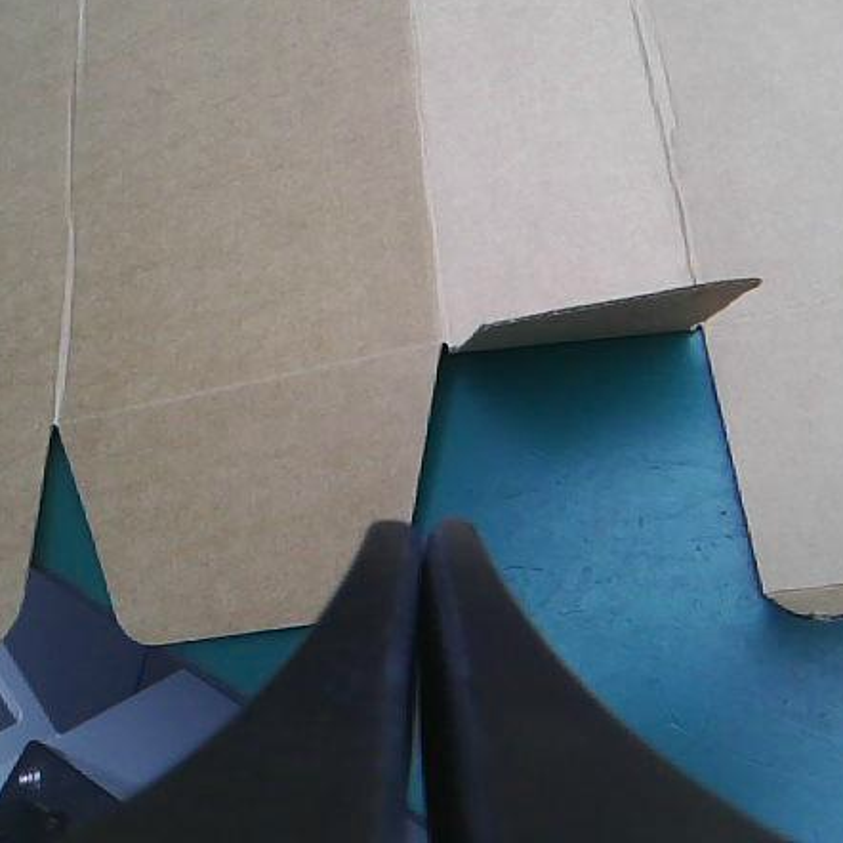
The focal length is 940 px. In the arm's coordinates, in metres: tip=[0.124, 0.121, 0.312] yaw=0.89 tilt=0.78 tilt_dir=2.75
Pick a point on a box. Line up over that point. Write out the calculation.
Box: pixel (262, 214)
Where the gripper would land: (586, 669)
Error right in the picture ≈ -0.132 m
Error up in the picture ≈ 0.192 m
Picture right, in the arm's axes = (cos(yaw), sin(yaw)) = (cos(0.89), sin(0.89)) = (0.629, 0.777)
Picture up, in the arm's axes = (-sin(yaw), cos(yaw)) = (-0.777, 0.629)
Move = error right × picture right + error up × picture up = -0.132 × (0.629, 0.777) + 0.192 × (-0.777, 0.629) = (-0.232, 0.018) m
Goal = tip + move = (0.124, 0.121) + (-0.232, 0.018) = (-0.108, 0.139) m
Distance to move = √((-0.232)² + 0.018²) = 0.233 m
Already lined up (within 0.02 m)? 0.233 ≥ 0.02, so no
